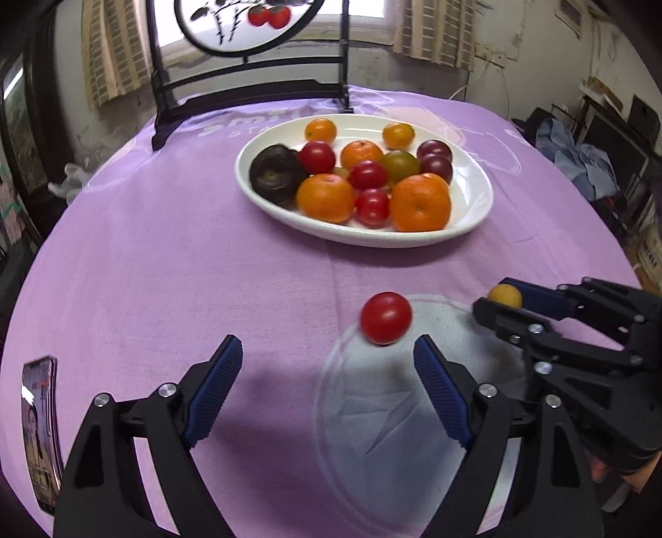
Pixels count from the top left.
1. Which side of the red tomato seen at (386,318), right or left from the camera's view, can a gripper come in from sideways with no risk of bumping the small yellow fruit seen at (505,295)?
left
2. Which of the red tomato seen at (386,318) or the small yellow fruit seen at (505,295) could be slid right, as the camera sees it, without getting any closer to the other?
the small yellow fruit
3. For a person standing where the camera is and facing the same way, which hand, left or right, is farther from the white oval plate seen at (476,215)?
left
